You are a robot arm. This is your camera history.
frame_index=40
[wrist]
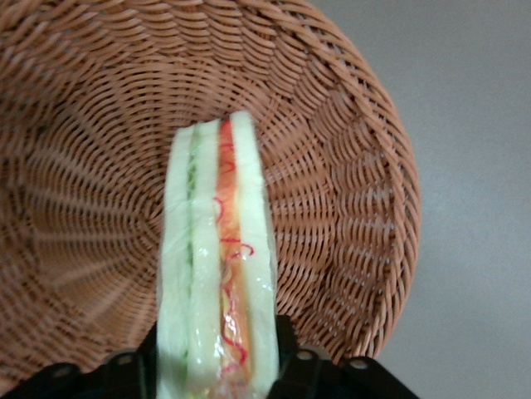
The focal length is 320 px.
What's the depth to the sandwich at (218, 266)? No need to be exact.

Around 13 centimetres

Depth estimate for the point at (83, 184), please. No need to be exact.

Around 22 centimetres

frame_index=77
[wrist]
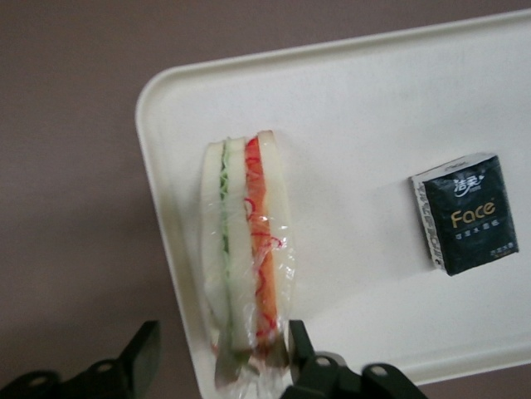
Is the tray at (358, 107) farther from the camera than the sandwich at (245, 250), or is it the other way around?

The tray

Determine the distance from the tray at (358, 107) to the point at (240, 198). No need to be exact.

Around 12 centimetres

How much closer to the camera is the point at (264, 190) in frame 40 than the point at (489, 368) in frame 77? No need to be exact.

11 centimetres

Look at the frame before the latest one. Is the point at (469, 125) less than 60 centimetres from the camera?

Yes

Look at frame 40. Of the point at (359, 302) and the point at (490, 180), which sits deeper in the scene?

The point at (490, 180)

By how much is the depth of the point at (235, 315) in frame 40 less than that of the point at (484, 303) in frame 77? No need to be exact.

13 centimetres

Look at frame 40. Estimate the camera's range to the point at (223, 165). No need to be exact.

Around 16 centimetres

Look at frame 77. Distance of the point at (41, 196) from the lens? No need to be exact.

Around 23 centimetres

